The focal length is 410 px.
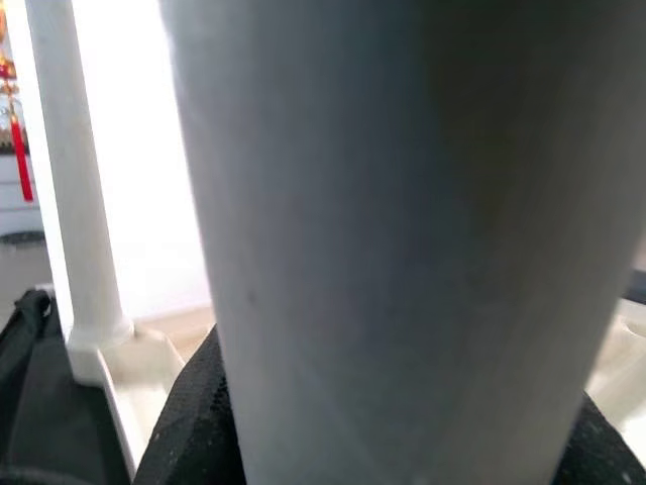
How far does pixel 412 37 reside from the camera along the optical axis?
38 millimetres

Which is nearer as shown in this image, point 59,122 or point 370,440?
point 370,440

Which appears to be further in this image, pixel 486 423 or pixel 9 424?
pixel 9 424

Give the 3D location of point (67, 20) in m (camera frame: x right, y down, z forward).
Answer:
(-0.196, -0.162, 0.306)

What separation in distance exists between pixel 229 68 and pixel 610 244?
0.161 ft

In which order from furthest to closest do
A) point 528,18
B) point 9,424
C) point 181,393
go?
point 9,424 > point 181,393 > point 528,18

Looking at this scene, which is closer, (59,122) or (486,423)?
(486,423)

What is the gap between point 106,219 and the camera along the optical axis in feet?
1.17

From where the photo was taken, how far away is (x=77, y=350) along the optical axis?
0.33 metres

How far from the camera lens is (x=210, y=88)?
4.6 cm

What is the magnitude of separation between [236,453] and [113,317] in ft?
1.10

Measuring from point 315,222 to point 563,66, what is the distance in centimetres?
2.9

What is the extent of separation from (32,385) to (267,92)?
0.39 m

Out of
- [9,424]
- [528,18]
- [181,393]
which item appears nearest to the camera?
[528,18]

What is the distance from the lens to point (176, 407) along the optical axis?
66 mm

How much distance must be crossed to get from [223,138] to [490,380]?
44mm

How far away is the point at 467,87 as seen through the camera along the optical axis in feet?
0.13

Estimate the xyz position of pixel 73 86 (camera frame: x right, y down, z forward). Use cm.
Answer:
(-19.7, -11.6, 31.4)

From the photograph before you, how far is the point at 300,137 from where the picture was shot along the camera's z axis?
1.68 inches

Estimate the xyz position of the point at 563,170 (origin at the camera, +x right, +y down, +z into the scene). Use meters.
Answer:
(0.025, -0.007, 0.043)

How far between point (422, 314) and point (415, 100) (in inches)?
0.93

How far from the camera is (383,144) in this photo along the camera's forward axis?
0.135 ft

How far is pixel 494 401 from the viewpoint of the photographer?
54 mm
